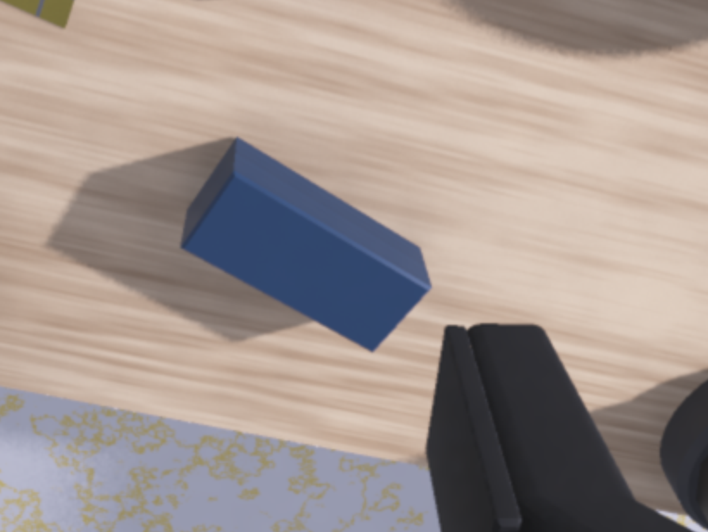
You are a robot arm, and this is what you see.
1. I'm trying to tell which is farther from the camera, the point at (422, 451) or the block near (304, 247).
the point at (422, 451)
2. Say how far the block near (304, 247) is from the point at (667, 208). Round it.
13 centimetres
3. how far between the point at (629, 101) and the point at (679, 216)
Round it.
5 centimetres
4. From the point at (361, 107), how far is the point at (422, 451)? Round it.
15 centimetres
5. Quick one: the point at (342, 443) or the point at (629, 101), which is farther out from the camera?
the point at (342, 443)
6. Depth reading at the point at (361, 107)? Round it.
27 centimetres
